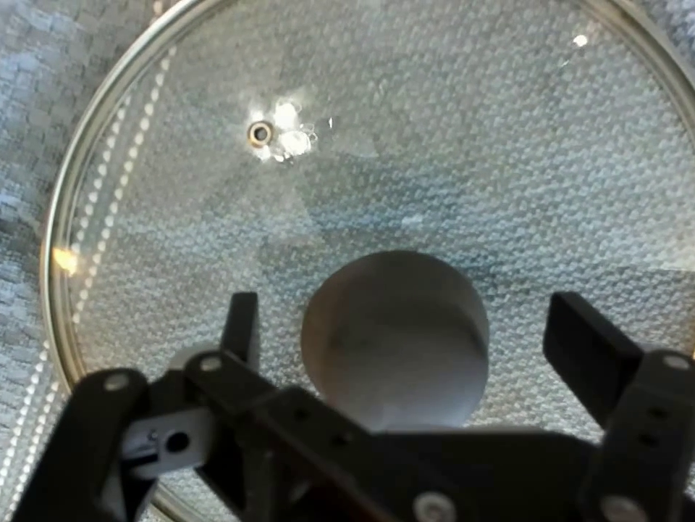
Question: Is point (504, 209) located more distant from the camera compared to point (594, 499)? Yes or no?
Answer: Yes.

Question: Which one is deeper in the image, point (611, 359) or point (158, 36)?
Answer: It's point (158, 36).

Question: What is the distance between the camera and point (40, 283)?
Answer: Around 19.4 centimeters.

